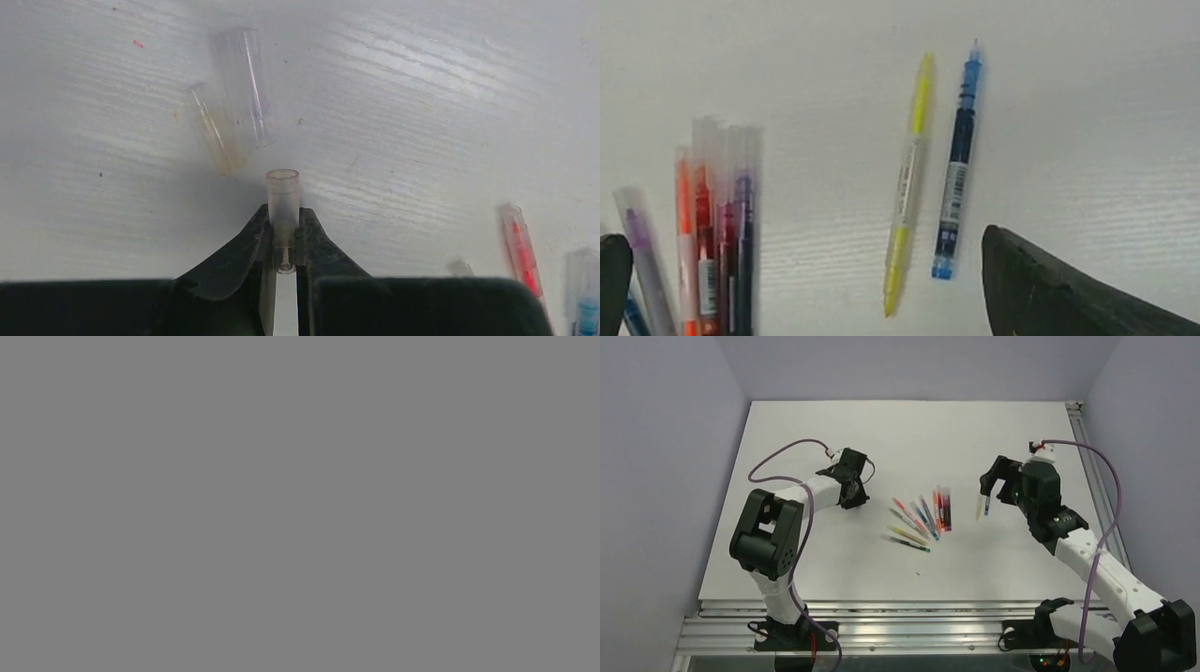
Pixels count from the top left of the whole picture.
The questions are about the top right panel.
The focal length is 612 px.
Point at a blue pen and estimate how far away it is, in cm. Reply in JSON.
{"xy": [957, 162], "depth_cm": 30.1}
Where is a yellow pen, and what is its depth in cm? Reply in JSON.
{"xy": [907, 185], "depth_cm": 30.9}
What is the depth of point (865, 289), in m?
0.312
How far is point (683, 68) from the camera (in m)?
0.379
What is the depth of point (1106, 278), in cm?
27.6
